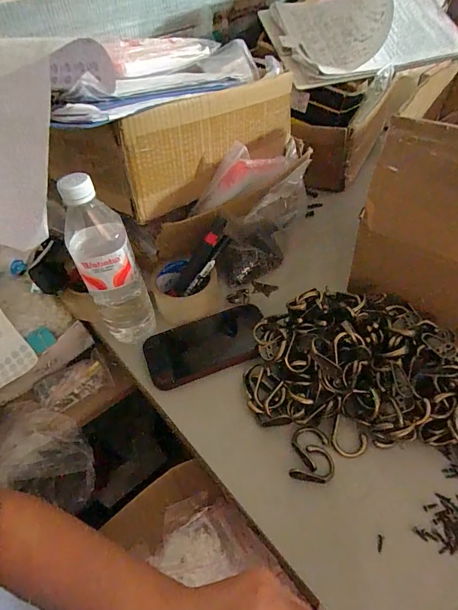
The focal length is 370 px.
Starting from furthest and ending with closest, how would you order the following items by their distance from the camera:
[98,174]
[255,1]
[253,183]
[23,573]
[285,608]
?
[255,1], [253,183], [98,174], [23,573], [285,608]

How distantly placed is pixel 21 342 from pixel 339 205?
55.5 centimetres

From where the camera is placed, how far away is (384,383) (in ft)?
1.262

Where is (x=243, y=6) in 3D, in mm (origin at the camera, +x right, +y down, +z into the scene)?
(26, -534, 664)

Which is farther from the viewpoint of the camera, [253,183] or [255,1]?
[255,1]

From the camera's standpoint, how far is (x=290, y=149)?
586 mm

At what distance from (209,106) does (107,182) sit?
5.84 inches

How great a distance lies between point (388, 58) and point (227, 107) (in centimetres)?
33.5

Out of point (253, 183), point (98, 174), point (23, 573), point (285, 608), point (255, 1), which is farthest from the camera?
point (255, 1)

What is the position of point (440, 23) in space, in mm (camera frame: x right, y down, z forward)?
(367, -489, 644)

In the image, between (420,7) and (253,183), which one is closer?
(253,183)

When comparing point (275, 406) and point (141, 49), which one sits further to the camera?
point (141, 49)

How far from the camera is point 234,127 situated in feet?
1.540

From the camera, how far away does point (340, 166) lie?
672 mm

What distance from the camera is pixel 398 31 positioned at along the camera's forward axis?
615 millimetres

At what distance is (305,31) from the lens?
0.628 metres

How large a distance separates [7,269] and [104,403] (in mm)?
254

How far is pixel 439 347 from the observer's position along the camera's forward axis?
1.241ft

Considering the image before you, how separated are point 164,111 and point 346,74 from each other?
0.360 metres

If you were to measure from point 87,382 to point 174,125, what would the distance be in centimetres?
36.0

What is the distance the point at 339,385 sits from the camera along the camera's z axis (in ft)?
1.317

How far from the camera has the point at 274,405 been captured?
1.354ft

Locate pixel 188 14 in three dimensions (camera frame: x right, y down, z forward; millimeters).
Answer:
(-67, -482, 617)
